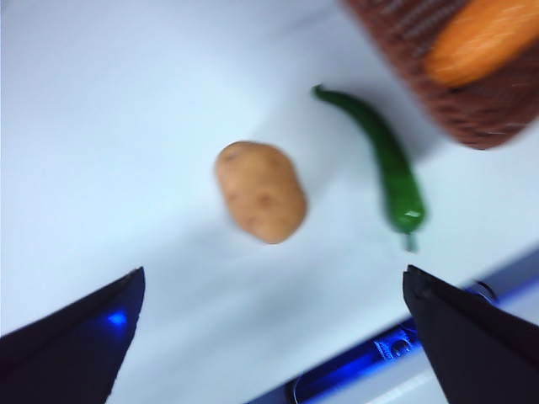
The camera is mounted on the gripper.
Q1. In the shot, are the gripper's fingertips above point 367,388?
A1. Yes.

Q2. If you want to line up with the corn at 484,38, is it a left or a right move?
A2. Right, that's it.

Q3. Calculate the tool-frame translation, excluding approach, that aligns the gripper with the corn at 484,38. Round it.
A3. It's 14 cm right and 8 cm up in the gripper's frame.

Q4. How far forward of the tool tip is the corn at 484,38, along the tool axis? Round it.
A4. 16 cm ahead.

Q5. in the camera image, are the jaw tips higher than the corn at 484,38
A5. No.

